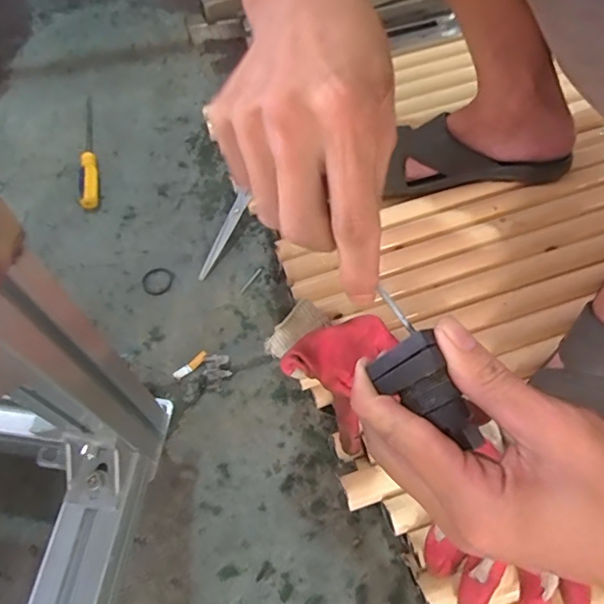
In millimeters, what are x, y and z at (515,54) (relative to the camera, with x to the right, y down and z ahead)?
(200, -233, 477)

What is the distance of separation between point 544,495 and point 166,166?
1.973 ft

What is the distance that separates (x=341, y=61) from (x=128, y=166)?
546mm

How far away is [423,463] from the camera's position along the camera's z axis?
0.207 m

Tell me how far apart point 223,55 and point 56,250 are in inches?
15.36

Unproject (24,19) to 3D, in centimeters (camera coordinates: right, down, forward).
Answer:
(-46.1, -47.0, 82.9)

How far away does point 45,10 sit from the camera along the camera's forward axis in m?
0.850

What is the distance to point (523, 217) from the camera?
0.543 metres

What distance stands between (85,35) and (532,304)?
0.788 meters

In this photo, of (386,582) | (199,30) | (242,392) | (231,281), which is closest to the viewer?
(386,582)

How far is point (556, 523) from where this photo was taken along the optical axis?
18.6cm

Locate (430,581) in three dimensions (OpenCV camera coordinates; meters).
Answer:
(0.094, 0.205, 0.381)

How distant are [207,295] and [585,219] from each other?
417 millimetres

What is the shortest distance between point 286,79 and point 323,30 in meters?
0.031

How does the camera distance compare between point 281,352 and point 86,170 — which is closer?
point 281,352

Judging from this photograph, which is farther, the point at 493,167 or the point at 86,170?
the point at 86,170

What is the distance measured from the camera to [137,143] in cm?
69.3

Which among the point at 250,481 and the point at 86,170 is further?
the point at 86,170

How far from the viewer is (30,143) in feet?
2.267

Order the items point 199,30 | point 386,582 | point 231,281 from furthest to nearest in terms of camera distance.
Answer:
point 199,30
point 231,281
point 386,582

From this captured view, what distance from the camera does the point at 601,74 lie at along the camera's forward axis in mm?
409

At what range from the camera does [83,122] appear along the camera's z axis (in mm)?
712

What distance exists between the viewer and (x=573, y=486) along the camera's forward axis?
0.189m
